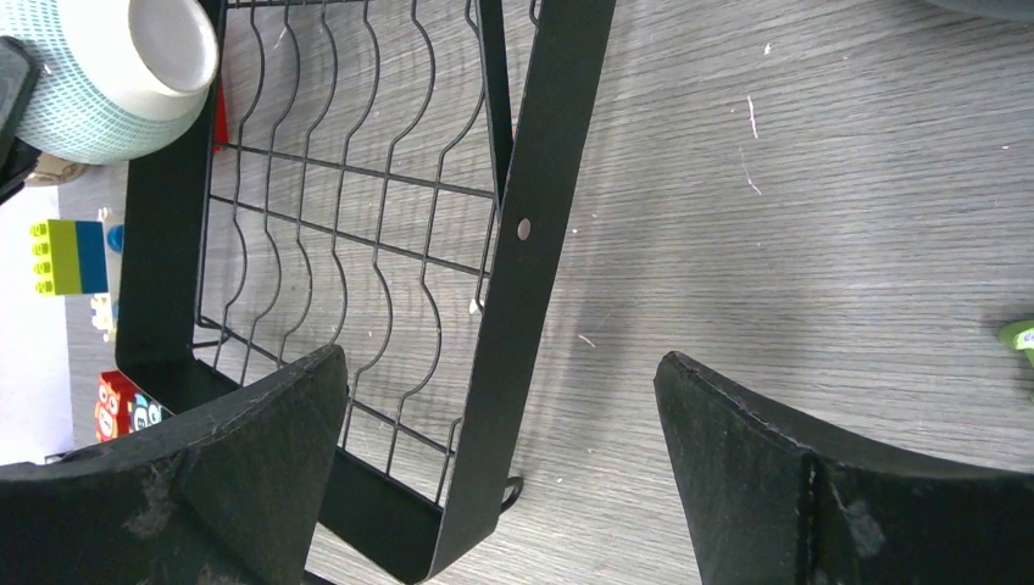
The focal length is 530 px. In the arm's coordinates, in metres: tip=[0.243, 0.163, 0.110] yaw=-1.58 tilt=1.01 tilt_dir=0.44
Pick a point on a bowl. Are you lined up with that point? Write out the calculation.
Bowl: at (115, 73)
Spot straight below the gripper: (630, 339)
Error right in the picture ≈ -0.169 m
Error up in the picture ≈ 0.109 m
Picture right, in the arm's axes = (cos(yaw), sin(yaw)) = (cos(-1.58), sin(-1.58)) = (-0.009, -1.000)
Picture up, in the arm's axes = (-sin(yaw), cos(yaw)) = (1.000, -0.009)
Move = error right × picture right + error up × picture up = -0.169 × (-0.009, -1.000) + 0.109 × (1.000, -0.009) = (0.111, 0.168) m
Goal = tip + move = (0.243, 0.163) + (0.111, 0.168) = (0.354, 0.331) m
Length of the move = √(0.111² + 0.168²) = 0.201 m
Lined up (within 0.02 m)? 0.201 ≥ 0.02, so no
